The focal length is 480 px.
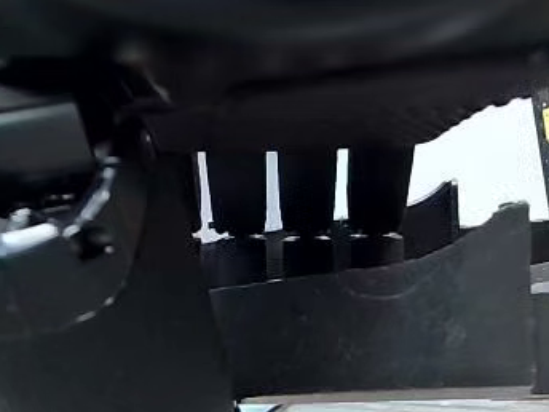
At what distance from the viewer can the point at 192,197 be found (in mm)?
88

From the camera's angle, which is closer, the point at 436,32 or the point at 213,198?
the point at 436,32

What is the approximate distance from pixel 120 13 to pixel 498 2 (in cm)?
5.4

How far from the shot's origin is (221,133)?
74 mm

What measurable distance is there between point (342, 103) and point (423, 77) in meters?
0.014

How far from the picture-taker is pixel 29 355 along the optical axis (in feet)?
0.291

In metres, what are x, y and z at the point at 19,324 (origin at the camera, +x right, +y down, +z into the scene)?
(-0.045, 0.021, 0.083)

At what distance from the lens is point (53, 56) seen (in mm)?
64

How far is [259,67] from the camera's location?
81 millimetres

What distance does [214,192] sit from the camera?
5.15 inches

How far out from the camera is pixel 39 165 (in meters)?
0.071

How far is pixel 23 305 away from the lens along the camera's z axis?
0.257 feet

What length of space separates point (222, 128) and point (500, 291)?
78mm

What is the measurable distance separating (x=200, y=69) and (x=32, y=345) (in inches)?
2.25

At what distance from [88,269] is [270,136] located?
33 millimetres

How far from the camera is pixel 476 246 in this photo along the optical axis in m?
0.108

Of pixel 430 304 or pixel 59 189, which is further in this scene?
pixel 430 304

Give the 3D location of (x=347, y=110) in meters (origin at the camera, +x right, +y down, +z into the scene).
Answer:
(0.014, -0.017, 0.094)

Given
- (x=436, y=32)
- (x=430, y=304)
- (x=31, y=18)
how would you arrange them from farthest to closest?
(x=430, y=304), (x=436, y=32), (x=31, y=18)

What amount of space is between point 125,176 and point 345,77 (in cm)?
4.1

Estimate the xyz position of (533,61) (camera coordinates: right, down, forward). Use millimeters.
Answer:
(42, -23, 85)

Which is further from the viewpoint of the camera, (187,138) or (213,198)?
(213,198)

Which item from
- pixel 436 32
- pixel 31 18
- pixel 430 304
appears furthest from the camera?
pixel 430 304
